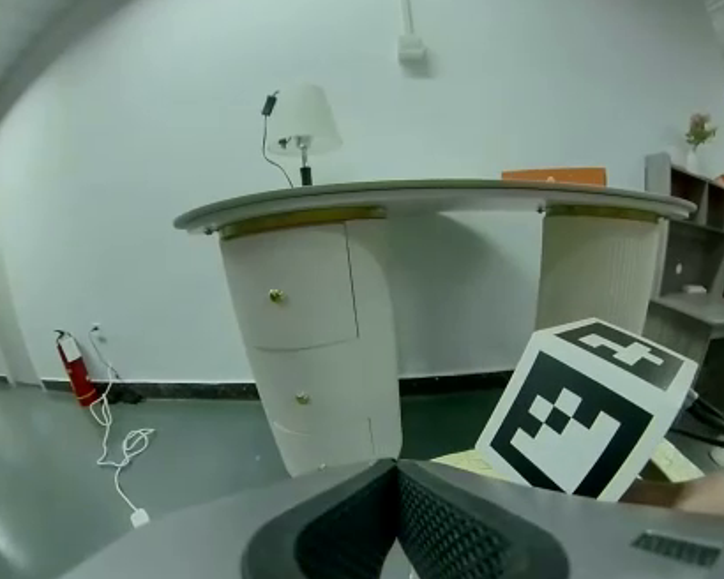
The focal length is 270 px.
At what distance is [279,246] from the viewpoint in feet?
1.555

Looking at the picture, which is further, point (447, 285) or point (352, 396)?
point (447, 285)

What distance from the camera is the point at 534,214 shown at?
0.864 metres

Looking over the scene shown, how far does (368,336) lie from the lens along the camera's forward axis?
1.842 ft

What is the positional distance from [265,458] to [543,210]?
3.868ft

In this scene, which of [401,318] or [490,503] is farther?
[401,318]

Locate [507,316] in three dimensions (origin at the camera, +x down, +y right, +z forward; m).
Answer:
(0.096, 0.573, 0.957)

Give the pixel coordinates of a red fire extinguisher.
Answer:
(76, 368)

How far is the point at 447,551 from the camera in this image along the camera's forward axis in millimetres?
53

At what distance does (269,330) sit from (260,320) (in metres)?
0.027

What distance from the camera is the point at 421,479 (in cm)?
7.9

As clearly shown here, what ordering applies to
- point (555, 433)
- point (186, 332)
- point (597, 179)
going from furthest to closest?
point (186, 332) → point (597, 179) → point (555, 433)

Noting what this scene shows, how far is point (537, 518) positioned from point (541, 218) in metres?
1.075

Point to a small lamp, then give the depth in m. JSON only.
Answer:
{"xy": [299, 119], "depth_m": 0.692}

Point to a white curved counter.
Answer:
[415, 205]

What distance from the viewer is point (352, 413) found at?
22.31 inches

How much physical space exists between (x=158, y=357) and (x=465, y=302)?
4.934 ft

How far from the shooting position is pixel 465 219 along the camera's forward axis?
2.962 ft

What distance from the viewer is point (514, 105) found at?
80.2 cm

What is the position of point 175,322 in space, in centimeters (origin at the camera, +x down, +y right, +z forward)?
(12.6, -87.8, 114.1)
